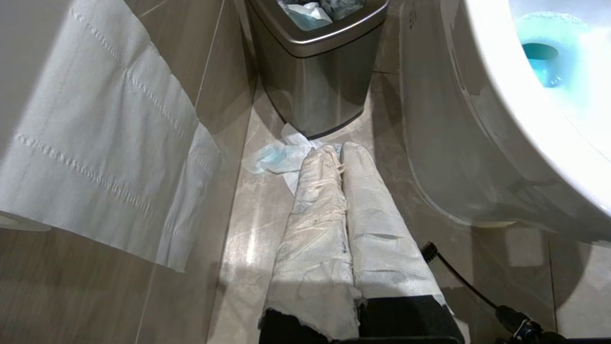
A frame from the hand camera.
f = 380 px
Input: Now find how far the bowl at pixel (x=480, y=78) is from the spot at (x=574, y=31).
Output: 32.0 cm
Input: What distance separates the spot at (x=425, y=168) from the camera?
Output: 73.2 cm
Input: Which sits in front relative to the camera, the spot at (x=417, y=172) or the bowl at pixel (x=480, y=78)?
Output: the bowl at pixel (x=480, y=78)
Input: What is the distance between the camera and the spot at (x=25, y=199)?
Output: 12.6 cm
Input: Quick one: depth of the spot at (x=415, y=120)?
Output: 74.4 cm
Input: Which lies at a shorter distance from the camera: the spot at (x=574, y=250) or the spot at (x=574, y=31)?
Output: the spot at (x=574, y=31)
